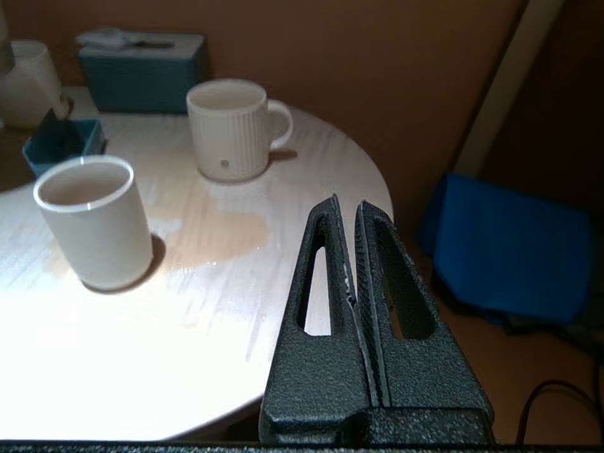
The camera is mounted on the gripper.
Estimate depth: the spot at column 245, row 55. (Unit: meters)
The camera is 0.714 m from the spot at column 245, row 55.
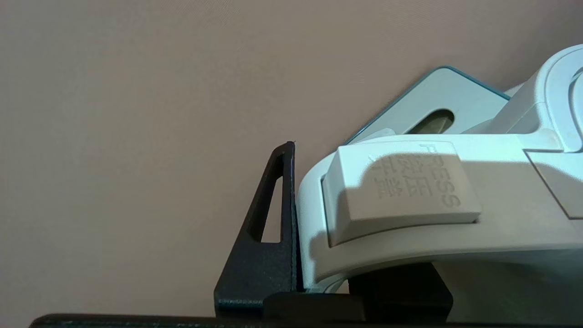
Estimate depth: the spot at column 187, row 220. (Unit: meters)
The camera is 0.358 m from the spot at column 187, row 220.
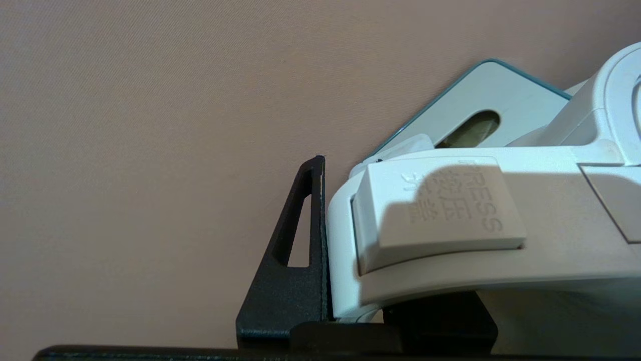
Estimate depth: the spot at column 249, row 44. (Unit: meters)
The camera is 0.255 m from the spot at column 249, row 44.
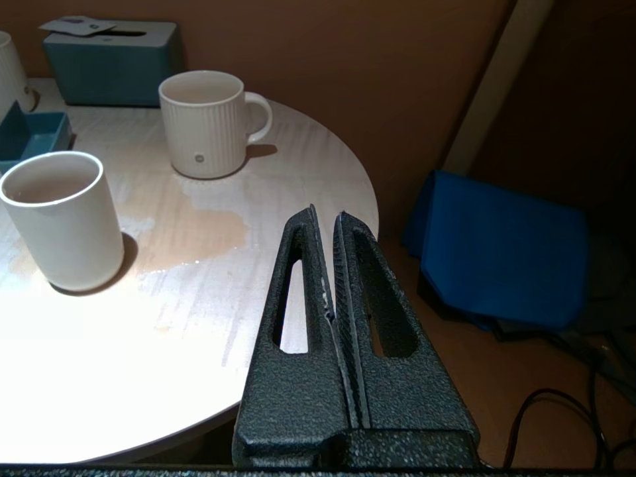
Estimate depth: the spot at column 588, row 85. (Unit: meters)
The camera is 0.697 m from the spot at column 588, row 85.
